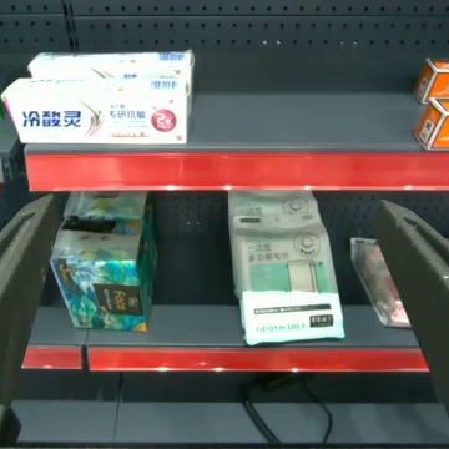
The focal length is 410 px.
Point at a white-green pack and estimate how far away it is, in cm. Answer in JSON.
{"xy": [286, 286], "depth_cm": 71.7}
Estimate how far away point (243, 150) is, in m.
0.440
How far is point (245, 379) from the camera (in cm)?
103.1
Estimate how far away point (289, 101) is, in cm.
52.4
